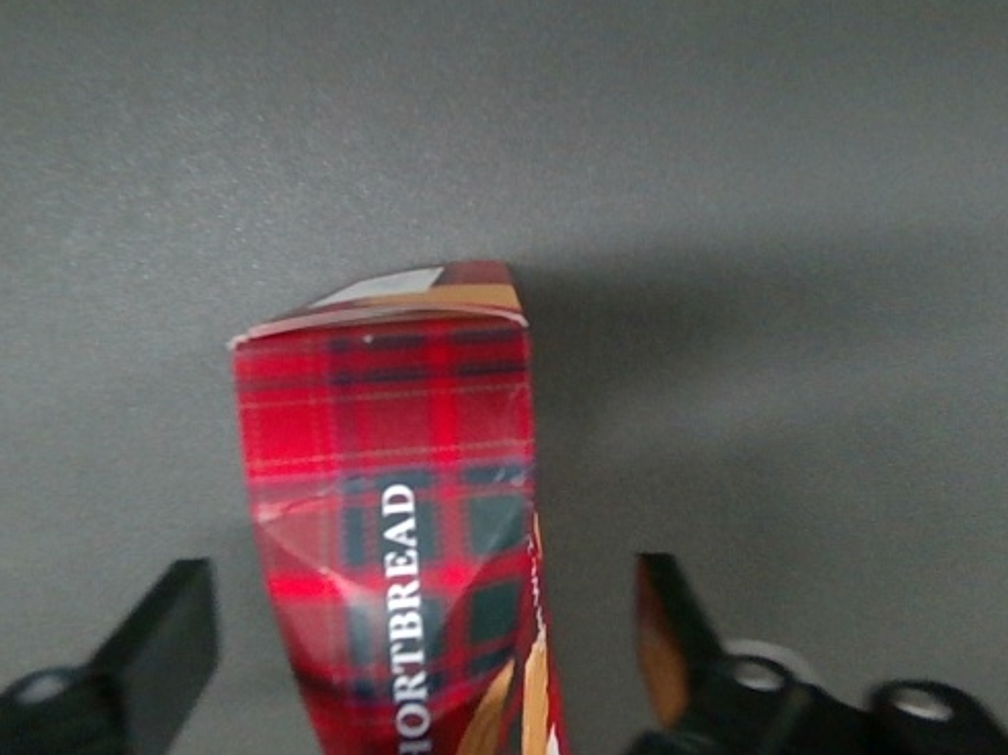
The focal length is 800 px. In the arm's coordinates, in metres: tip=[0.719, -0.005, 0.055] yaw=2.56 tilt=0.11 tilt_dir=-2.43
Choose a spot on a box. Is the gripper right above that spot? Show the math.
Box: pixel (401, 528)
Spot straight below the gripper: (418, 567)
Gap right in the image ≈ -0.001 m
Gap up in the image ≈ 0.025 m
Image right, in the arm's axes = (cos(yaw), sin(yaw)) = (cos(2.56), sin(2.56)) = (-0.836, 0.549)
Image up, in the arm's axes = (-sin(yaw), cos(yaw)) = (-0.549, -0.836)
Move = gap right × image right + gap up × image up = -0.001 × (-0.836, 0.549) + 0.025 × (-0.549, -0.836) = (-0.013, -0.021) m
New position = tip + move = (0.719, -0.005) + (-0.013, -0.021) = (0.706, -0.026) m
Distance to move = √((-0.013)² + (-0.021)²) = 0.025 m
Lined up (within 0.02 m)? 0.025 ≥ 0.02, so no
